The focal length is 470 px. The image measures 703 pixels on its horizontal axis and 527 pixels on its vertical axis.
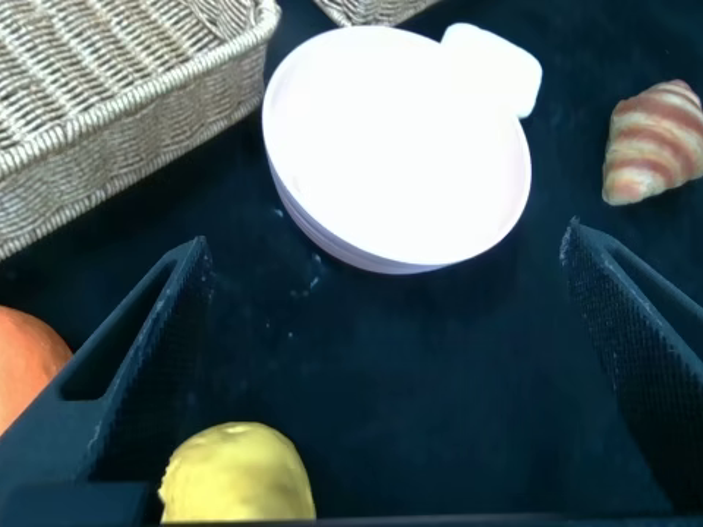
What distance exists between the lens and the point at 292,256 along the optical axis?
0.28 metres

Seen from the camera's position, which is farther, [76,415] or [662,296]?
[662,296]

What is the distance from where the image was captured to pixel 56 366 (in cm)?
18.7

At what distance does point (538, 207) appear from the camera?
35.0 centimetres

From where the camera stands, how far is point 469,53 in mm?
364

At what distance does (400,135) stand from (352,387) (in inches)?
6.18

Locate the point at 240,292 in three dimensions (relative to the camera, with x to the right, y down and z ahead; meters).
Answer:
(-0.062, 0.016, 0.268)

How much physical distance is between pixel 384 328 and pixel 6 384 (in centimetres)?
18.4

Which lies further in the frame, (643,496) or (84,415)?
(643,496)

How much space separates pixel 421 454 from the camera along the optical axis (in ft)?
0.85

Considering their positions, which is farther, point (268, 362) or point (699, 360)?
point (268, 362)

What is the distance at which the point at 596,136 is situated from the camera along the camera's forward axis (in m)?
0.40

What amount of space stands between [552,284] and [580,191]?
91 millimetres

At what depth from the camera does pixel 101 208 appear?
26.4 centimetres

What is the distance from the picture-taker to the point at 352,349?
0.892 feet

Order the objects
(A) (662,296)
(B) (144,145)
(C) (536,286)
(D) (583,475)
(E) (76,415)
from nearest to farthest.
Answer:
(E) (76,415) → (A) (662,296) → (B) (144,145) → (D) (583,475) → (C) (536,286)

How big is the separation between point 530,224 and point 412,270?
148 mm

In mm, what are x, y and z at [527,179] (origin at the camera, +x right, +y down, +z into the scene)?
(95, -45, 255)

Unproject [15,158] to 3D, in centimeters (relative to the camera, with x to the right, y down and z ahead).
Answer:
(-14.1, -4.4, 19.6)

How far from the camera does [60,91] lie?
0.907 ft

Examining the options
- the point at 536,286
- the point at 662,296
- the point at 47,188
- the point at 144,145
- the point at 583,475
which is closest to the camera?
the point at 662,296

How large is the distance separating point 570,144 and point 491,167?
153mm

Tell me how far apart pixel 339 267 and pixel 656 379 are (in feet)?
0.70
